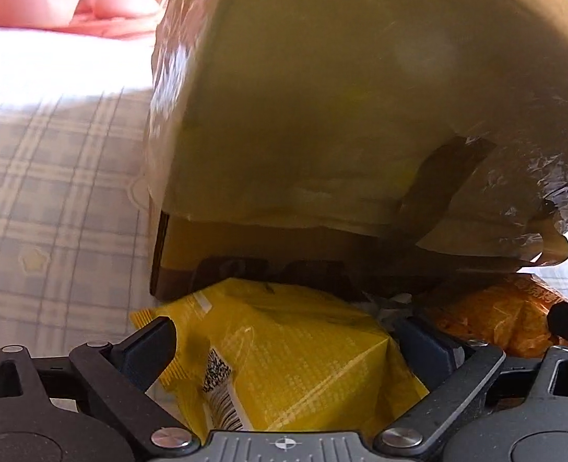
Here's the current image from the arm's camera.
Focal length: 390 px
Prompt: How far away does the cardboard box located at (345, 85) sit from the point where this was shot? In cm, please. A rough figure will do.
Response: 11 centimeters

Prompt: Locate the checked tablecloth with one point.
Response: (6, 201)

